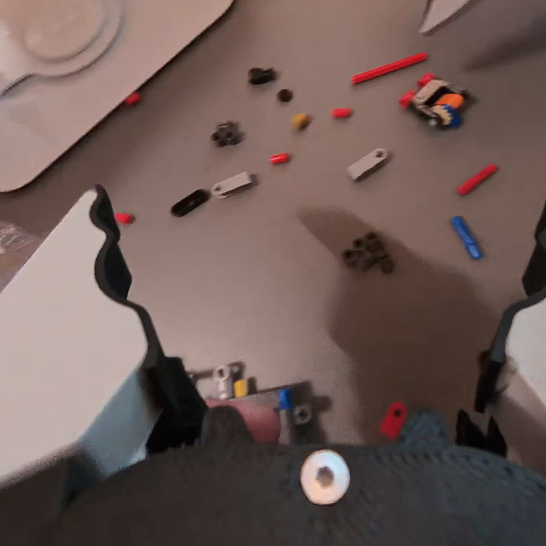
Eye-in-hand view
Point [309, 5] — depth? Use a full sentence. The z-distance from the camera to point [309, 5] is 24.0 cm.
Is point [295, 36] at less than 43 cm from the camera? yes
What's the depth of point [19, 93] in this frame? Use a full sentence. From the lens, point [19, 93] is about 29.5 cm away.
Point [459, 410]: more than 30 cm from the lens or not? no
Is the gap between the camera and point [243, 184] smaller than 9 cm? no
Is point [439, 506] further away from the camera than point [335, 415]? no
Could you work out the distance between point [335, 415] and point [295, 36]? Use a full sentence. The segment joining point [335, 415] and point [295, 36] has a length of 23.3 cm.
